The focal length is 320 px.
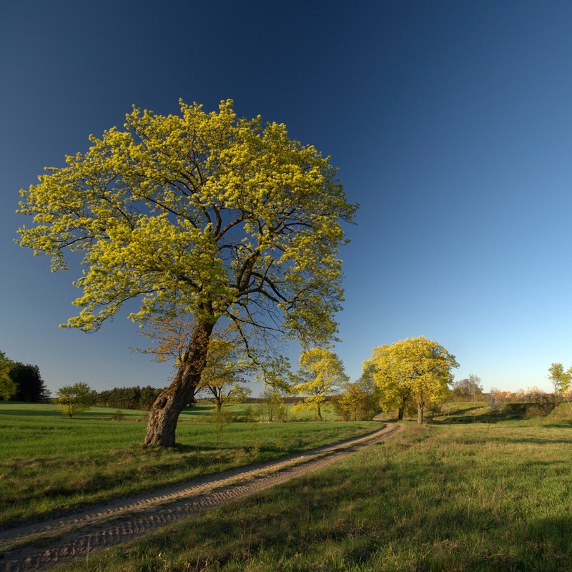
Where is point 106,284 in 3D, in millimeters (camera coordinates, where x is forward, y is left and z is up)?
(11688, 6632, 66)

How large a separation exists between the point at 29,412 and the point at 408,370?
62023mm

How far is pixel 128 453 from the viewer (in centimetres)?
1374

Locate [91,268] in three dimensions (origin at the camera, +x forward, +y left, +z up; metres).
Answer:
(11.28, 6.94, 0.63)

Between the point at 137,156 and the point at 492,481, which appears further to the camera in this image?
the point at 137,156

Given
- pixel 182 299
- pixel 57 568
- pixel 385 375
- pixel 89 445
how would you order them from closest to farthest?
pixel 57 568 < pixel 182 299 < pixel 89 445 < pixel 385 375

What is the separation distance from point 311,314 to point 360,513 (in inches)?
386

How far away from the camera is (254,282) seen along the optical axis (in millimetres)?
17188

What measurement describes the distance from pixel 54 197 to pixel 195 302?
8.23m

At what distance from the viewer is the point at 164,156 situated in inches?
617

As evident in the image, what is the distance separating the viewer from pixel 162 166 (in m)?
15.6

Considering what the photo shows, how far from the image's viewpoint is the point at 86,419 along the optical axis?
4875cm

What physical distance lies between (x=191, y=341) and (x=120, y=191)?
26.6 ft

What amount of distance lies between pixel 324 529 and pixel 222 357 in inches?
484

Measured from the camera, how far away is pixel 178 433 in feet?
87.4

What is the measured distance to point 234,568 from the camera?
457cm

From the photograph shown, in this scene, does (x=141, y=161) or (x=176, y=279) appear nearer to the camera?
(x=176, y=279)

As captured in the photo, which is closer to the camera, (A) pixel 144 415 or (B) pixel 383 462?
(B) pixel 383 462

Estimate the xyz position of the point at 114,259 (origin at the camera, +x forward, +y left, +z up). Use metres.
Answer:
(11.06, 6.03, 0.94)

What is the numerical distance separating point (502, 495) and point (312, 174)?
12308 millimetres

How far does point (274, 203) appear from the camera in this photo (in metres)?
14.7

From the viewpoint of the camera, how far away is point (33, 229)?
1394 centimetres

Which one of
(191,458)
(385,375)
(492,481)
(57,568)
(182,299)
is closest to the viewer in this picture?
(57,568)
